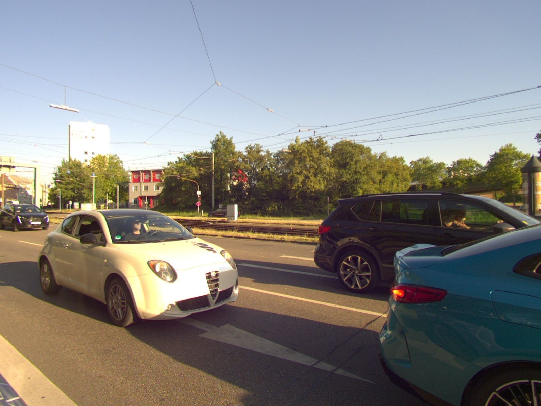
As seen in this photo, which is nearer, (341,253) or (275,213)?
(341,253)

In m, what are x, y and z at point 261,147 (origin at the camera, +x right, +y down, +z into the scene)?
(-1.56, -9.15, 56.74)

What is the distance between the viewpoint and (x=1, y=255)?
1031 centimetres

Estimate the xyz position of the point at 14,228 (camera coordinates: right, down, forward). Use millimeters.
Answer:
(-15545, 1502, 19701)

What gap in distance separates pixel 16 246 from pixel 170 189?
6168 centimetres

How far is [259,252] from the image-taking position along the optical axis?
1108cm

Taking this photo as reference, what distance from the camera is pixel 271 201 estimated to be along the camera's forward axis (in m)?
52.4

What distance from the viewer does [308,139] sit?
4876cm

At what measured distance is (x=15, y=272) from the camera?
7586 mm

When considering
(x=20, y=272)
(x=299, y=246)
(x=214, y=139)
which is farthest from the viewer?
(x=214, y=139)

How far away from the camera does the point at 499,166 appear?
74359 millimetres

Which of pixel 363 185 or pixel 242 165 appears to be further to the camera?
pixel 242 165

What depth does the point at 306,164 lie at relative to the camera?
47011 mm

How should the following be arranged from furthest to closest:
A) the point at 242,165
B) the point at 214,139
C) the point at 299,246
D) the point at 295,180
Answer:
the point at 214,139, the point at 242,165, the point at 295,180, the point at 299,246

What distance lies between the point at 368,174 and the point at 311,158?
1082 cm

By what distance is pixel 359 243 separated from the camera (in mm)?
5742

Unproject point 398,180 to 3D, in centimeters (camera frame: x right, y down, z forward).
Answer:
(2239, -377, 6046)

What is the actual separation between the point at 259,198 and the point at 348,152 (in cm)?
1538

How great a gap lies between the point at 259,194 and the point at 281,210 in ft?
15.3

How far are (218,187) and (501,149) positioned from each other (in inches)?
2410

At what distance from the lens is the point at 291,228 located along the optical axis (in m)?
25.1

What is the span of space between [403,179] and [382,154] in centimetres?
1810

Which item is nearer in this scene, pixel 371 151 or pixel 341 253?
pixel 341 253
